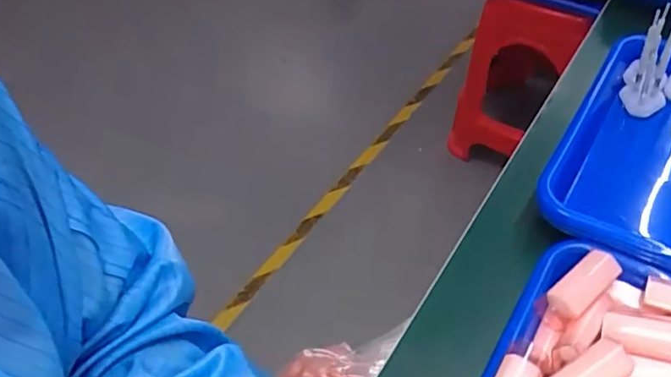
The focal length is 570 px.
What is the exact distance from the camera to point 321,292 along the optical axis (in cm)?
162.1

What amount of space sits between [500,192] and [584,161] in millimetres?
74

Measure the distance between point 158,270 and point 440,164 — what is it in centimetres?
118.4

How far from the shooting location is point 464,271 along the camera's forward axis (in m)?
0.40

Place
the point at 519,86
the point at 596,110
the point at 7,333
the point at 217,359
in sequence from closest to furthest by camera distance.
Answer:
the point at 7,333 < the point at 217,359 < the point at 596,110 < the point at 519,86

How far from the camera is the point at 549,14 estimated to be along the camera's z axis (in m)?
1.06

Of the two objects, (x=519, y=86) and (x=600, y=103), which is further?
(x=519, y=86)

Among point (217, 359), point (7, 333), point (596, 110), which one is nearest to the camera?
point (7, 333)

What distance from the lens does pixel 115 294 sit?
1.033 ft

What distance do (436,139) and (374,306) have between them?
1.618 ft

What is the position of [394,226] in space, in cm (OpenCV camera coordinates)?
(17.0, 10.2, 154.6)

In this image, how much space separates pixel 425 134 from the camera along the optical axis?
1463 millimetres

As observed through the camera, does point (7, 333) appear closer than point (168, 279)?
Yes

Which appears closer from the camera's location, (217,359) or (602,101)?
(217,359)

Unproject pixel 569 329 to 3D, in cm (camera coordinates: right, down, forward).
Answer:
(14.0, 8.4, 32.0)

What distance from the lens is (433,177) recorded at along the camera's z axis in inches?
58.14

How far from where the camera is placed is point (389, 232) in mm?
1554

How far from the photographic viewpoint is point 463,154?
141.9 centimetres

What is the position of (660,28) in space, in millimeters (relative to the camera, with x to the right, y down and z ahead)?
(273, -135, 432)

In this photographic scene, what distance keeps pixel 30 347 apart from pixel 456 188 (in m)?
1.30

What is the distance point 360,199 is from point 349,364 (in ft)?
2.20

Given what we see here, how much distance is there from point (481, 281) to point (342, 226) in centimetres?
119.9

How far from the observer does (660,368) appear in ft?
0.96
